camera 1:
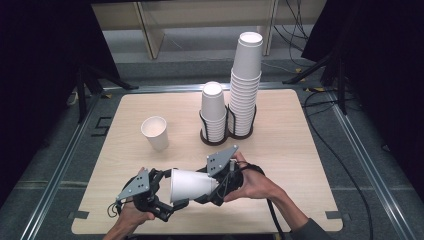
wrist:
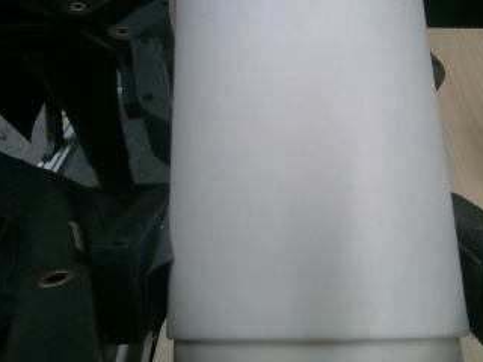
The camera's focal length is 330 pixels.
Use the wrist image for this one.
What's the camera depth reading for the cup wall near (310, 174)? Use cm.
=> Close to 6.6 cm.
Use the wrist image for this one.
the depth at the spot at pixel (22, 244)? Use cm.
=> I'd estimate 29.9 cm.
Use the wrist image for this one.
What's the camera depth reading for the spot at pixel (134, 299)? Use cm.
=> Approximately 6.8 cm.
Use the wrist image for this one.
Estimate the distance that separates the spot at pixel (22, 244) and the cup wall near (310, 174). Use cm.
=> It comes to 31.5 cm.
